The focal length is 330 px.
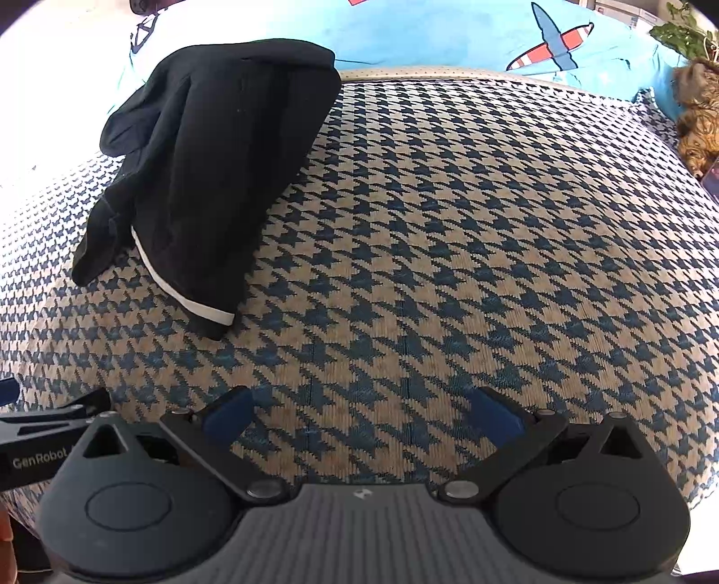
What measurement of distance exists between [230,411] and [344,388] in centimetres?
6.2

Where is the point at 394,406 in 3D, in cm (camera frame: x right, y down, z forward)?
(1.5, 4.3, 14.9)

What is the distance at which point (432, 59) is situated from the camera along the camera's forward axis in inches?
14.16

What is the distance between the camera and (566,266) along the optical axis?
18.5 cm

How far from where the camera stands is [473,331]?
6.60 inches

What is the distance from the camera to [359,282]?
0.621 ft

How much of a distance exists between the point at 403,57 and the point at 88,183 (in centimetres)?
44.8

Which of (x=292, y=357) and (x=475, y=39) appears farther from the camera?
(x=475, y=39)

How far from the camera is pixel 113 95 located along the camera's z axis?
0.335 metres

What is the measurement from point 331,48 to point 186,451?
48.1 centimetres

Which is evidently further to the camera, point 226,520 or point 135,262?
point 135,262

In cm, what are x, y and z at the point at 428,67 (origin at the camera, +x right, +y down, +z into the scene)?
(9.2, -33.6, 36.3)

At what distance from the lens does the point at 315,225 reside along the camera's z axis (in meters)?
0.222

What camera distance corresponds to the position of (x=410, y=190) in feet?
0.771

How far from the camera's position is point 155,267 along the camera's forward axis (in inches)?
6.93

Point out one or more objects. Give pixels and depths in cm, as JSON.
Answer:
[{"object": "houndstooth cover", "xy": [494, 224], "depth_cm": 21.0}]

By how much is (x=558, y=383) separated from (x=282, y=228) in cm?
19.6

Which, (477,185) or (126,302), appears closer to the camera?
(126,302)
